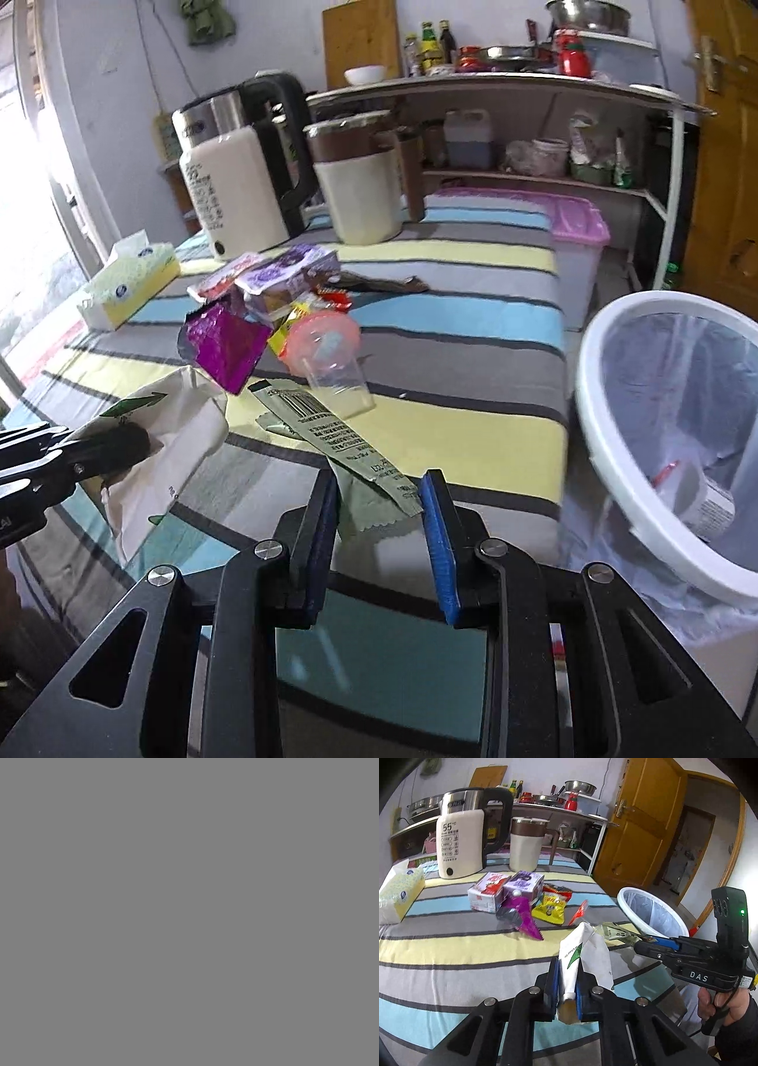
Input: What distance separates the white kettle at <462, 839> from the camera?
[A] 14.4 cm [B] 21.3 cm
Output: B
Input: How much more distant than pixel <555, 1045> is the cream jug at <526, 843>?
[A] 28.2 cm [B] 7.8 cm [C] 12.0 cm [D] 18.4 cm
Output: D
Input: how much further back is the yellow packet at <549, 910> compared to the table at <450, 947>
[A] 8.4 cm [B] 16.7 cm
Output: A
